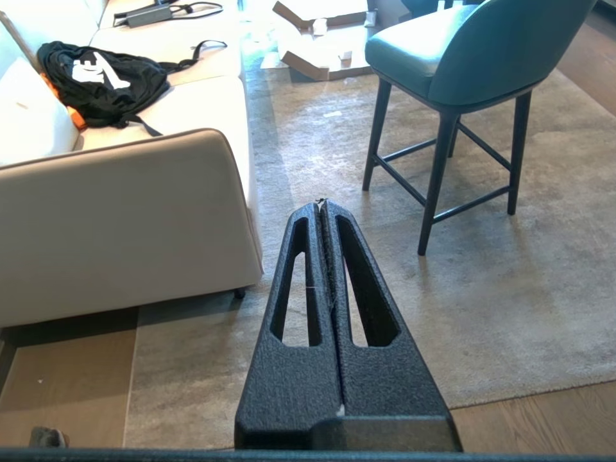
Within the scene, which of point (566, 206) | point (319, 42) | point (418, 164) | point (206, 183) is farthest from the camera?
point (319, 42)

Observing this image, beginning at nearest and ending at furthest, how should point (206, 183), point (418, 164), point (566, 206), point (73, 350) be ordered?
point (206, 183)
point (73, 350)
point (566, 206)
point (418, 164)

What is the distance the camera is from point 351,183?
1654 millimetres

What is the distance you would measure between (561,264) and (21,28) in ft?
6.200

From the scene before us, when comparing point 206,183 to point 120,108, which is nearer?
point 206,183

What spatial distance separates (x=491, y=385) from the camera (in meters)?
1.107

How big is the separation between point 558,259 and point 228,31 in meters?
1.546

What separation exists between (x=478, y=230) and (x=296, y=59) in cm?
130.8

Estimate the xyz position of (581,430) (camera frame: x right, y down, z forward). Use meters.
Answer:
(0.666, 0.488, 1.037)

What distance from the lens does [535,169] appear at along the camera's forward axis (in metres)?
1.634

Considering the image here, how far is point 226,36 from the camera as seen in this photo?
1.727 metres

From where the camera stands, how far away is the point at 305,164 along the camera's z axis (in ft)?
5.752

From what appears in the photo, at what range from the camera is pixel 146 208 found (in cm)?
91.5

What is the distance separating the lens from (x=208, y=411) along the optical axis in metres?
1.105

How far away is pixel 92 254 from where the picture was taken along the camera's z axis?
99.4 cm

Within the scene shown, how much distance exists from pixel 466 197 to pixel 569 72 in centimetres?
106.8

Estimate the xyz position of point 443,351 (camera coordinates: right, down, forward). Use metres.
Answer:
(0.378, 0.341, 1.176)

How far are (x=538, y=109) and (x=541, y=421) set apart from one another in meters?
1.377

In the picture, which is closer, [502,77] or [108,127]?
[502,77]

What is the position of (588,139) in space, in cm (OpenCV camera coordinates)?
(113.1, -37.0, 172.9)

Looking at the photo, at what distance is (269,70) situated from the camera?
2307mm

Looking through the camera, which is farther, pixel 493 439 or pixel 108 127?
pixel 108 127

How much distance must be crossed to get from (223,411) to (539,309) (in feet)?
3.132
